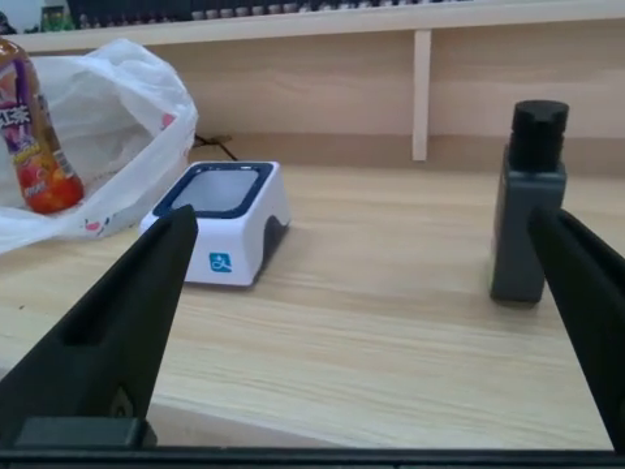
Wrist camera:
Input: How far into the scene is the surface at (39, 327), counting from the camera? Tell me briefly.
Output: Looks like 35 cm.
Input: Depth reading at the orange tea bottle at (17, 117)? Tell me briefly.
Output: 48 cm.
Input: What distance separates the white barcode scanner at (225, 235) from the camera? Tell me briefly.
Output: Estimated at 34 cm.
